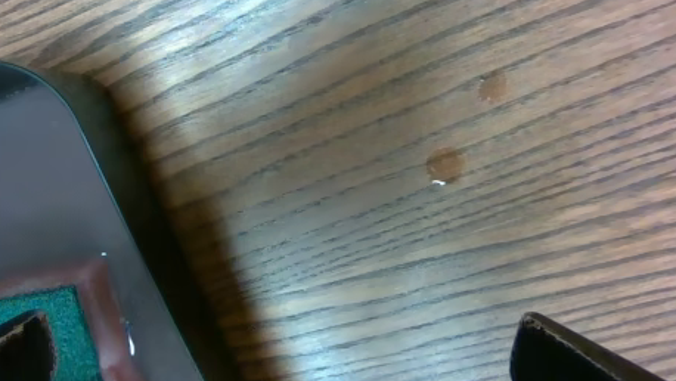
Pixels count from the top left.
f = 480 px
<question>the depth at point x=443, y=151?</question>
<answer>~0.173 metres.</answer>
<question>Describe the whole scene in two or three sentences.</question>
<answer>A brown surface with dark, diagonal wood grain fills most of the view, and two small round droplets lie on it towards the upper right. At the left is a dark, smooth, round-cornered object that casts a shadow, with a rough green patch bordered by reddish brown in its lower part. Dark gripper tips poke in at the bottom left and bottom right.</answer>
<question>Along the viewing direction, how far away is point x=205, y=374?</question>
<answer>~0.158 metres.</answer>
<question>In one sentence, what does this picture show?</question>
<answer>A close view of a wooden surface with two small droplets on it, a dark object with a green textured patch at the left, and dark gripper tips at the bottom edge.</answer>
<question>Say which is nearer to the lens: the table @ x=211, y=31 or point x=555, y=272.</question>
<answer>The table @ x=211, y=31.</answer>
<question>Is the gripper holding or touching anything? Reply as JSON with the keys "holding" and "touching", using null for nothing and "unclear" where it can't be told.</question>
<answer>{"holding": null, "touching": "unclear"}</answer>
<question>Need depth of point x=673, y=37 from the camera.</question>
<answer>~0.165 metres.</answer>
